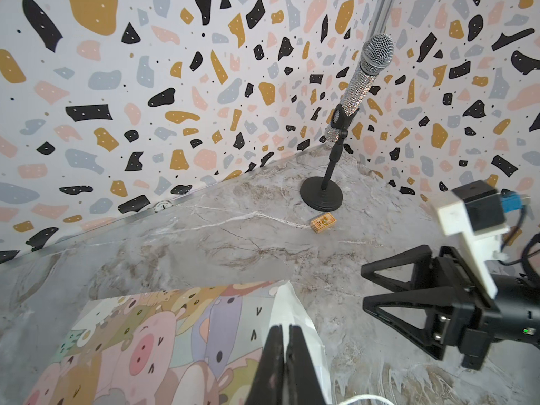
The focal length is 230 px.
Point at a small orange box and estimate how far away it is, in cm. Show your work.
Position in the image: (324, 222)
Edge pixels: (311, 228), (333, 216)
Apparent size = sqrt((333 - 311)^2 + (228 - 216)^2) = 25 px
Real size ≈ 6.2 cm
Distance from the camera = focal length * real size / apparent size = 230 * 6.2 / 25 = 57.0 cm
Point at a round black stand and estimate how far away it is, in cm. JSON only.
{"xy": [322, 195], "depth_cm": 59.6}
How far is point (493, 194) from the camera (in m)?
0.183
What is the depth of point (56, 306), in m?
0.356
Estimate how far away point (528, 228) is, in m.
0.557
